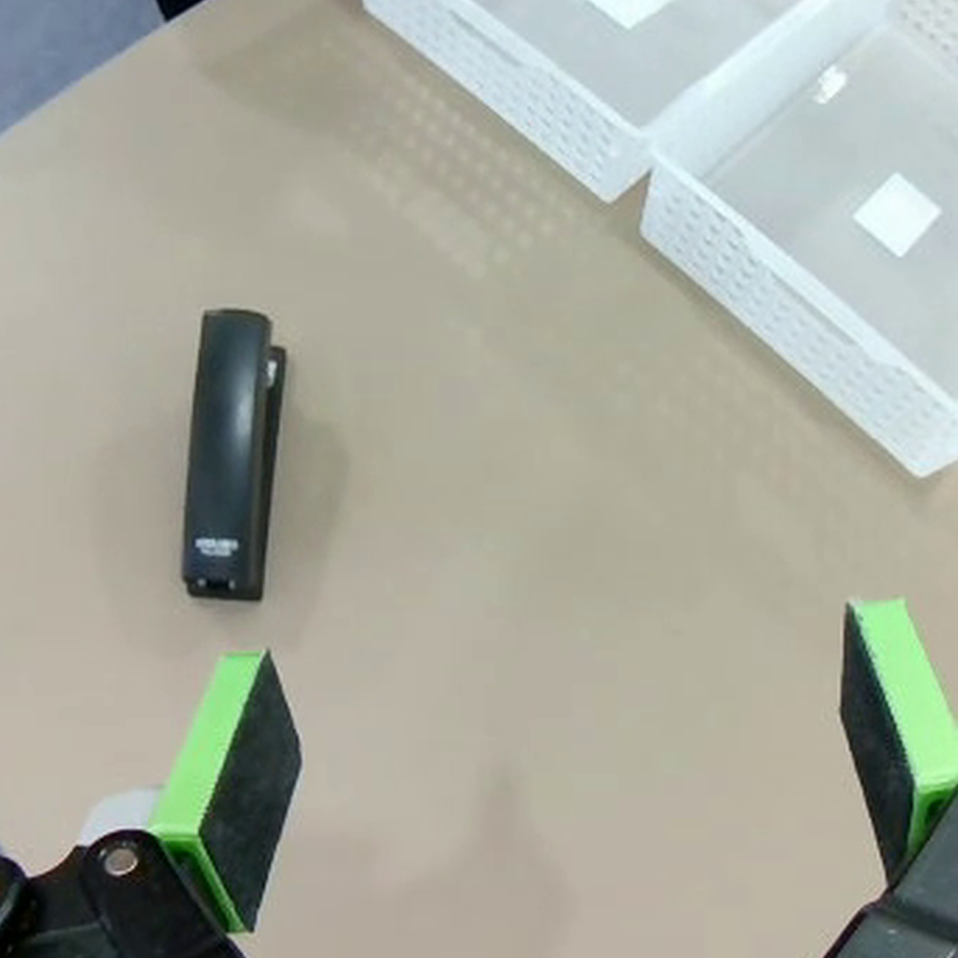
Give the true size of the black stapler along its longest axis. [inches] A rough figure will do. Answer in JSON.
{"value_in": 5}
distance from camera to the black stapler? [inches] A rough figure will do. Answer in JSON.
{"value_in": 16}
